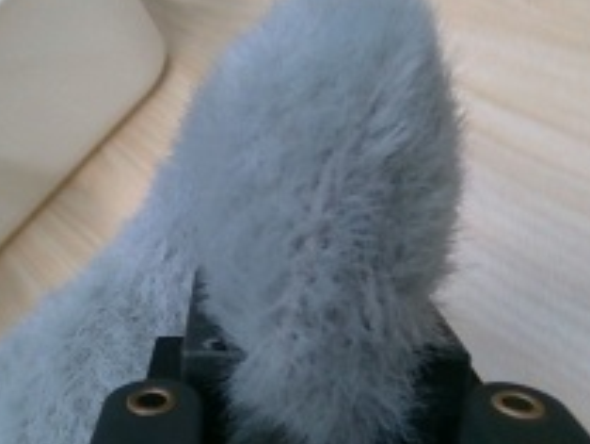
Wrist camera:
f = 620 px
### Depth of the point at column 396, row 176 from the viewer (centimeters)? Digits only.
8.0

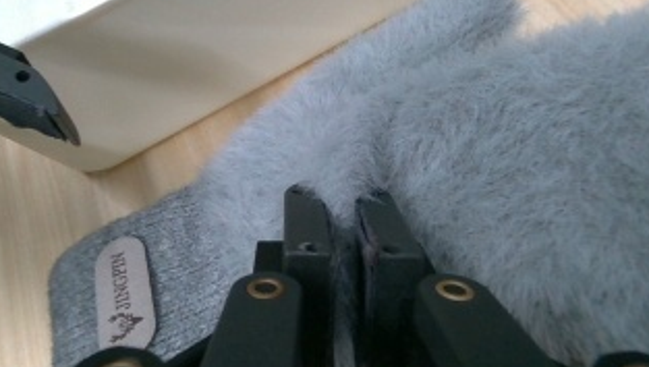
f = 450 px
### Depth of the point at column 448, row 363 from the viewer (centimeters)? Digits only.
5.8

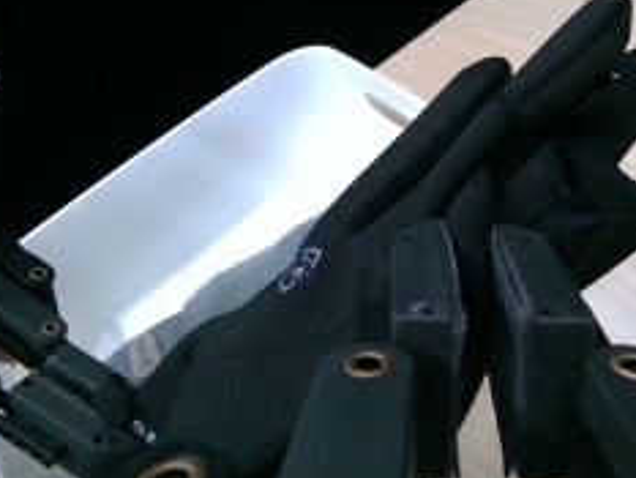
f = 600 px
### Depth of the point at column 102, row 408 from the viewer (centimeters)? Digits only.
18.9

